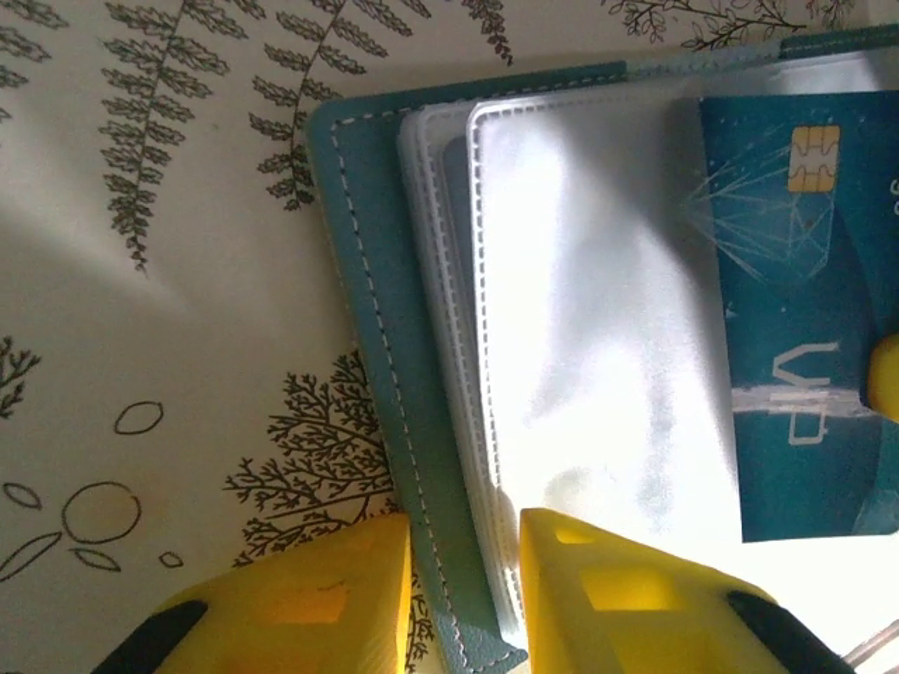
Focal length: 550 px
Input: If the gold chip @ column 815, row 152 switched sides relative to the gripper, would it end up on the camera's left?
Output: yes
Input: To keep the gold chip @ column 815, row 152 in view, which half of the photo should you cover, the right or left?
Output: left
